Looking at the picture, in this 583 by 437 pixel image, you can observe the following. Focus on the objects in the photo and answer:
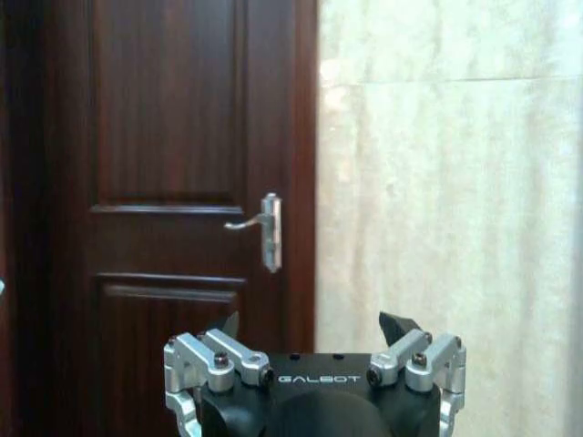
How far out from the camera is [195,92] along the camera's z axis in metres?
0.732

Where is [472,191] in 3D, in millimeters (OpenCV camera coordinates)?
(326, -46, 536)

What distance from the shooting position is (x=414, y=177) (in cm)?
55.4

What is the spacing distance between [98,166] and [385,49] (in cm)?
74.6

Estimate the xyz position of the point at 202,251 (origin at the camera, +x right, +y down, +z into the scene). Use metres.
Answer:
(-0.232, 0.051, 0.756)

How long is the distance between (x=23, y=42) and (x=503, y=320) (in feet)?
3.759

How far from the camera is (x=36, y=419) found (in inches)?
30.76

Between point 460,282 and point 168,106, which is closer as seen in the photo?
point 460,282

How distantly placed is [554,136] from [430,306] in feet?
1.005

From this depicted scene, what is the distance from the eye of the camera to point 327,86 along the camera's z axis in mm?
579

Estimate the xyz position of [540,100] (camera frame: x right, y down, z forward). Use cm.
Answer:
(43.1, -16.3, 51.2)

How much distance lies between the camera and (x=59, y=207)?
810 millimetres

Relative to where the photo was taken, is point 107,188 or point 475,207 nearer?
point 475,207

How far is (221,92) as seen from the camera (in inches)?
28.31

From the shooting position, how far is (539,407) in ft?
1.736

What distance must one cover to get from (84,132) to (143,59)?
224 mm

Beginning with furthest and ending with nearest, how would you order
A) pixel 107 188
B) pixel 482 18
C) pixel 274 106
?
pixel 107 188
pixel 274 106
pixel 482 18

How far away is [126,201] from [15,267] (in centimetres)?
27.2

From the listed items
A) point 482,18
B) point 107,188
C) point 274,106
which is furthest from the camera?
point 107,188

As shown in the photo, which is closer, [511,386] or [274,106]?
[511,386]

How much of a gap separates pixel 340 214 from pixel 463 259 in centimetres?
23.3

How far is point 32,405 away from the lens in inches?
30.28

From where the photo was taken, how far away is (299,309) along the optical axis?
23.64 inches
